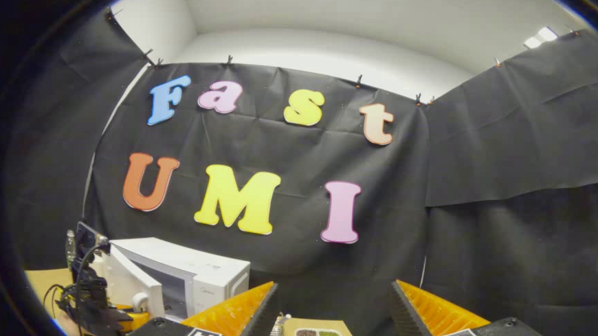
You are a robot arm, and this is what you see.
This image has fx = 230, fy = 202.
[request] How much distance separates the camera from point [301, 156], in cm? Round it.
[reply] Roughly 105 centimeters.
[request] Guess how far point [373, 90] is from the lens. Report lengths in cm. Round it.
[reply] Roughly 126 centimeters.
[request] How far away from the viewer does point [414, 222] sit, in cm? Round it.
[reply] Roughly 93 centimeters.
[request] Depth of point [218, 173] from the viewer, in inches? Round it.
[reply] Roughly 38 inches.
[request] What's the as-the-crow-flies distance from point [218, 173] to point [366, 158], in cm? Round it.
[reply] Roughly 72 centimeters.
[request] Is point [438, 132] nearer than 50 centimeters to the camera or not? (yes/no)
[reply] No.
